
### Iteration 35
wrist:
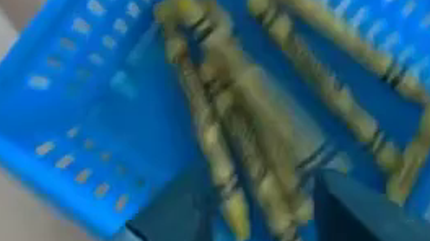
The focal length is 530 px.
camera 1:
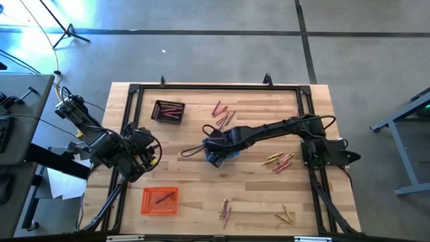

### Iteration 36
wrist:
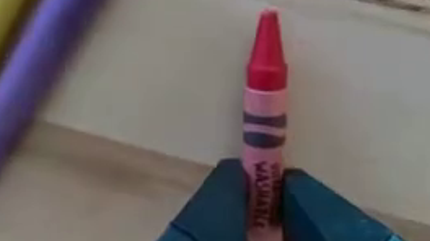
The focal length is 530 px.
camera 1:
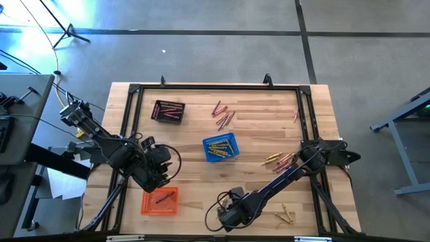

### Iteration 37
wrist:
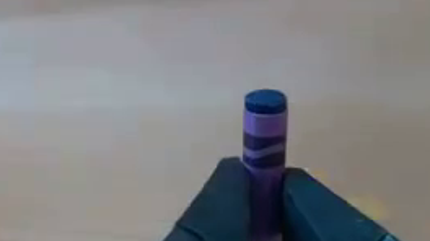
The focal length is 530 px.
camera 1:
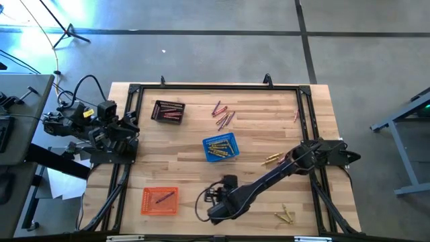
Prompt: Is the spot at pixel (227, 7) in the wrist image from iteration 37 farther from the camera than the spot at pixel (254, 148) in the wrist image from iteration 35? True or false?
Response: false

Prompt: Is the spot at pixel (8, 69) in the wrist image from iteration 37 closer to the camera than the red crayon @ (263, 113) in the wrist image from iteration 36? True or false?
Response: false

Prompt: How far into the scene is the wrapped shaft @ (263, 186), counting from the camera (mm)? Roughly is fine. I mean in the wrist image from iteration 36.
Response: 92 mm

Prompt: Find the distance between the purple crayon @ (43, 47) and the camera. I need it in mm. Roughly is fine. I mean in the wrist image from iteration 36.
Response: 85 mm

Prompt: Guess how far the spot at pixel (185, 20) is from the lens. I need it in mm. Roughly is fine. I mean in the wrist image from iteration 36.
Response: 85 mm

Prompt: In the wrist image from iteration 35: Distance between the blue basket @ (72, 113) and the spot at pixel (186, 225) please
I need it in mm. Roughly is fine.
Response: 121 mm

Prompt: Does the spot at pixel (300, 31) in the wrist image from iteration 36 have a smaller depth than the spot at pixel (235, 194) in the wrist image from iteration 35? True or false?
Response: true

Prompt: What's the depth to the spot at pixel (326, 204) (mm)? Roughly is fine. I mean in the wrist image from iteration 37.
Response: 85 mm

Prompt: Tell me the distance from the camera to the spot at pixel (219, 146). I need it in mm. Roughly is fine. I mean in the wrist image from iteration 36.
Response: 92 mm

